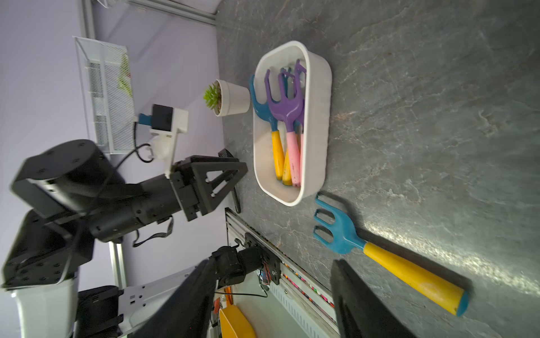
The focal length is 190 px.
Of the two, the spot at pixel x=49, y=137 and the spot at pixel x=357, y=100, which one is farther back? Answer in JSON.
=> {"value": "spot at pixel x=49, y=137"}
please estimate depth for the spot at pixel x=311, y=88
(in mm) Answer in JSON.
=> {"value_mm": 266}
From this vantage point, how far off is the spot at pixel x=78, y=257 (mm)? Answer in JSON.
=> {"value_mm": 224}
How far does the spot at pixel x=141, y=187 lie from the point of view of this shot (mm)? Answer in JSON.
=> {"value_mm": 249}
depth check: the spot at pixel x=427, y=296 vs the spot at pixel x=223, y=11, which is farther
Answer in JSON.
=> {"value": "spot at pixel x=223, y=11"}
